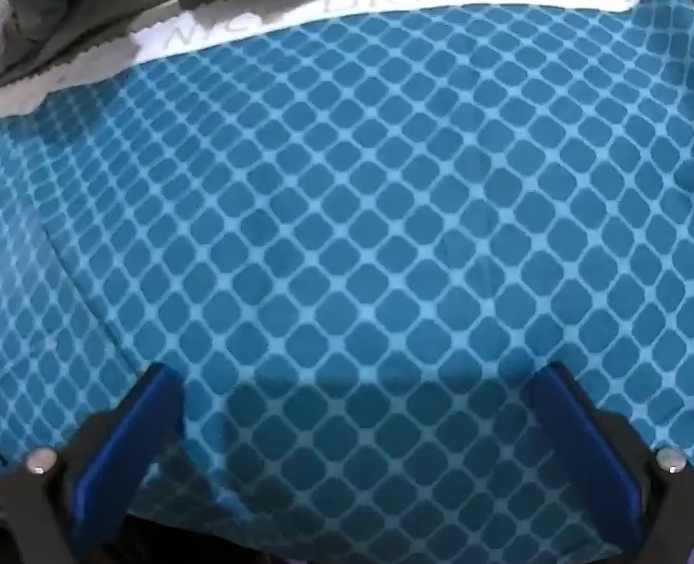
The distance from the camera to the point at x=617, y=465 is 7 centimeters.
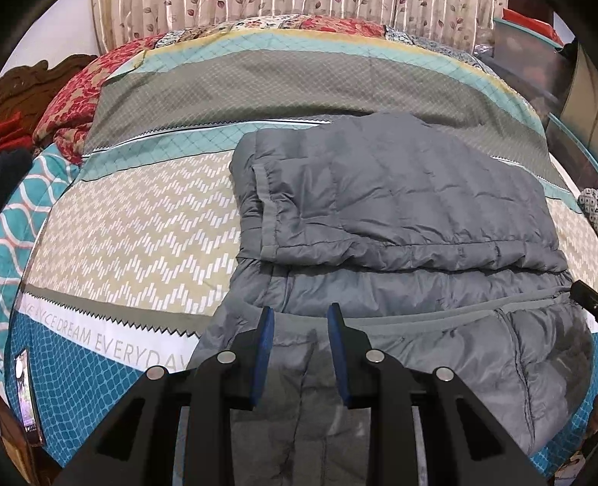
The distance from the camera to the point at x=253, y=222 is 21 centimeters.
